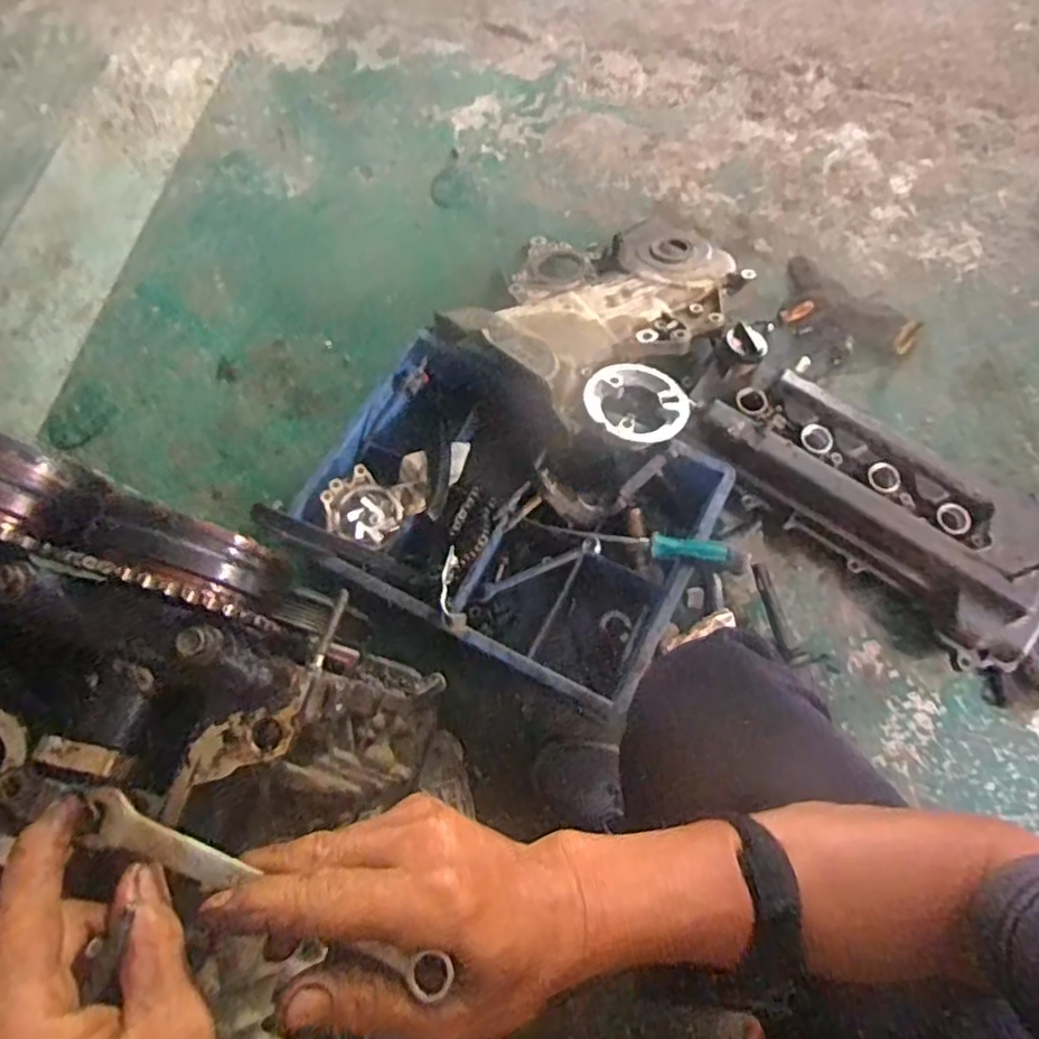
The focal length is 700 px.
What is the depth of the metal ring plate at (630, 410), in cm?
83.8
